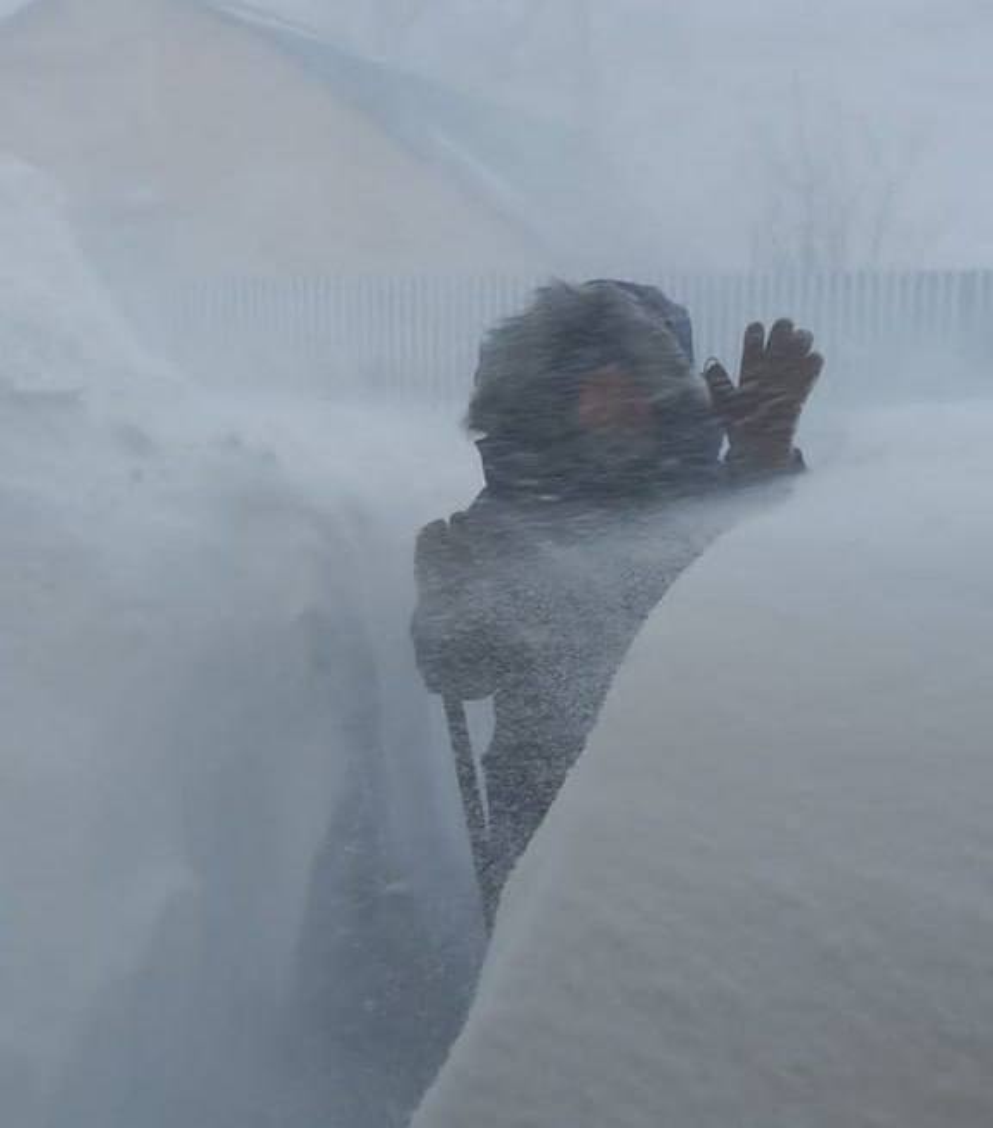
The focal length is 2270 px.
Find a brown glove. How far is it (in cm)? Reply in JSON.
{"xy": [766, 397], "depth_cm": 327.5}
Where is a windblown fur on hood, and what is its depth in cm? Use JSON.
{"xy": [569, 356], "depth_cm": 324.4}
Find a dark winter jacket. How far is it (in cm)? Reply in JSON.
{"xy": [550, 632], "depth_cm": 286.2}
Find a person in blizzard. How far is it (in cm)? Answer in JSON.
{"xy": [583, 520], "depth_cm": 308.5}
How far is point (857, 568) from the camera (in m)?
2.71
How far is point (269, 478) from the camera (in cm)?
398.8
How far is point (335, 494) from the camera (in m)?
3.93
